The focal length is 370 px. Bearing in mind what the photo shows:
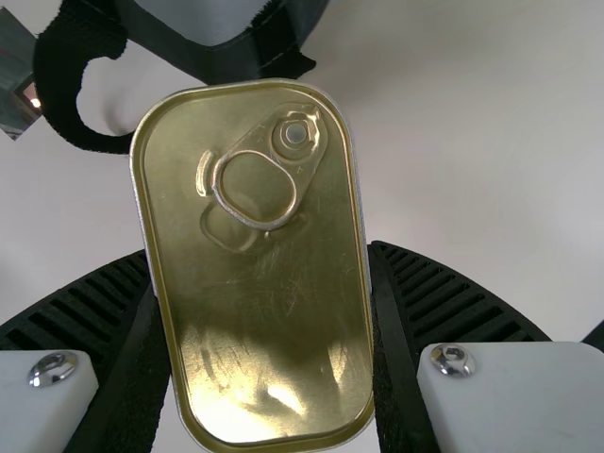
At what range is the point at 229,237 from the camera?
0.090 m

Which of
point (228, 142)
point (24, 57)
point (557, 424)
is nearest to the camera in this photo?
point (557, 424)

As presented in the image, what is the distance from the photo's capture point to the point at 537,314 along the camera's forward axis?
0.265 meters

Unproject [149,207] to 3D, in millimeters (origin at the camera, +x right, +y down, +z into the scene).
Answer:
(-37, -5, 89)

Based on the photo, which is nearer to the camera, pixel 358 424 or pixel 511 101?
pixel 358 424

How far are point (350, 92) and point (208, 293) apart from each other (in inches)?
8.06

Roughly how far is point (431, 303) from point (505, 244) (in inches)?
8.31

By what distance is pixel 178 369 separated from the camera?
3.60 inches

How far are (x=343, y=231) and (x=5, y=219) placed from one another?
0.261 metres

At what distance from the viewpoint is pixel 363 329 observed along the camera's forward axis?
0.305ft

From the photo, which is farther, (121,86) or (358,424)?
(121,86)

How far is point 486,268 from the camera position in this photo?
0.859 ft

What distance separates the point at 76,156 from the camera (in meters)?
0.248

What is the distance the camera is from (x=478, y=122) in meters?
0.259

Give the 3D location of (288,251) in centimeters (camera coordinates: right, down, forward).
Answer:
(-0.3, 0.6, 9.1)

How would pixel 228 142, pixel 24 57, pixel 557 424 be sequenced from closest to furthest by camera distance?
pixel 557 424
pixel 228 142
pixel 24 57

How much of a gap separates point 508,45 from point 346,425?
0.911ft

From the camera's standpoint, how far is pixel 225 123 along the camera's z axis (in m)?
0.089

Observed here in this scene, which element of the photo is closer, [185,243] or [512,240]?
[185,243]

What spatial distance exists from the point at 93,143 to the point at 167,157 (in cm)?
19.0

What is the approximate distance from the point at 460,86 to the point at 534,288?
15.3 cm

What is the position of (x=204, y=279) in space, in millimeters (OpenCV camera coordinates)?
(-24, 13, 91)

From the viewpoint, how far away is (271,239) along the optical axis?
0.091 m
